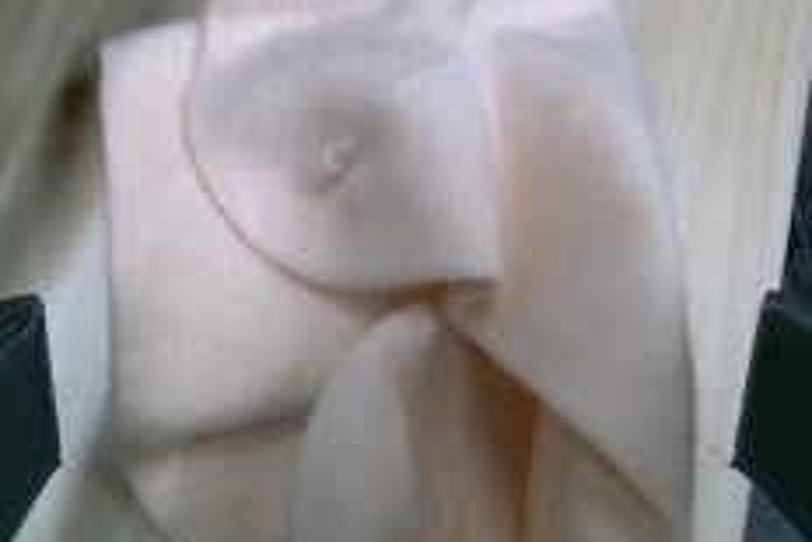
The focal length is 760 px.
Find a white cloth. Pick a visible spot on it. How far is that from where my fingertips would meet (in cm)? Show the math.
Where the fingertips would meet: at (387, 327), depth ≈ 11.4 cm
White cloth: at (400, 368), depth ≈ 11.1 cm
Forward = object depth − fingertip depth = 11.1 − 11.4 = -0.3 cm
Right of the fingertips ≈ 0.2 cm
Down from the fingertips ≈ 0.6 cm
Total distance = √(forward² + right² + down²) = √((-0.3)² + 0.2² + 0.6²) = 0.7 cm
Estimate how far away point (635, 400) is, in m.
0.09
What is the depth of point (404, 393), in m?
0.11
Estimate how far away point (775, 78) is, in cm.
17.8
